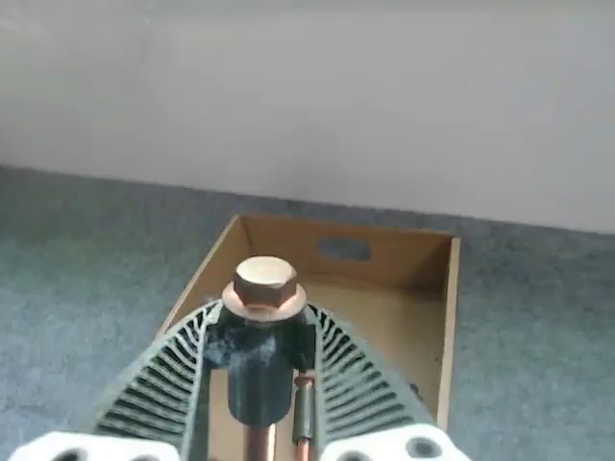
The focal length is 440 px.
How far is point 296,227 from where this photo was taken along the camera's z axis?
0.38 meters

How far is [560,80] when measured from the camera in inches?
12.78

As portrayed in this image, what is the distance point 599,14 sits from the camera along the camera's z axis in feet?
0.95

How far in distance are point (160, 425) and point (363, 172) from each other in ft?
1.26

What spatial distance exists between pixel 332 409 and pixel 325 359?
0.049 feet

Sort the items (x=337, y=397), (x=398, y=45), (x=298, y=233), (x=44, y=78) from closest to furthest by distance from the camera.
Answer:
(x=337, y=397)
(x=398, y=45)
(x=298, y=233)
(x=44, y=78)

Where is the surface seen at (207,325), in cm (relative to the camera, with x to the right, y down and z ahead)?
(-2.4, 2.6, 11.1)

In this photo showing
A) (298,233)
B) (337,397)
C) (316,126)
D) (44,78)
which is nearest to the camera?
(337,397)

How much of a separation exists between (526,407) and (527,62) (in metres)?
0.24

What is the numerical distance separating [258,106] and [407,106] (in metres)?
0.15

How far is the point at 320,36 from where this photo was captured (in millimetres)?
366

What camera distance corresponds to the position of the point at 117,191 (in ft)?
1.96

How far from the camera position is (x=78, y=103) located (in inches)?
20.91

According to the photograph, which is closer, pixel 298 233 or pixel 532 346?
pixel 532 346

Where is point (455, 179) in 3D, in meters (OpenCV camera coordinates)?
(0.145, -0.041, 0.411)

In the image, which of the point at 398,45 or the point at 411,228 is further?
the point at 411,228

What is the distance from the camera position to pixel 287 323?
0.354 ft

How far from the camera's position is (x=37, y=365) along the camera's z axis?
1.288ft

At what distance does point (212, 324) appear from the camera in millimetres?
112

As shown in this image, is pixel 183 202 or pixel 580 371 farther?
pixel 183 202

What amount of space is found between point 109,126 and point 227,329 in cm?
50.2

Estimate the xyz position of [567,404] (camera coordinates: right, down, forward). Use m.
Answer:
(0.175, 0.120, 0.287)
